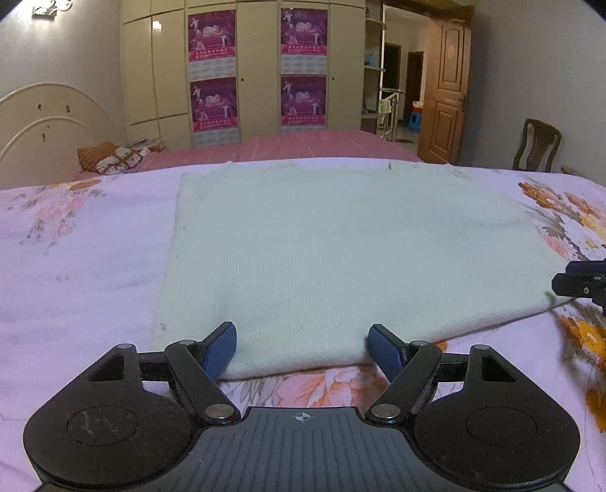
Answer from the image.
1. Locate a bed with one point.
(76, 273)
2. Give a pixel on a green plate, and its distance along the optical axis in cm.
I can't see the green plate here.
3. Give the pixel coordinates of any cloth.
(341, 246)
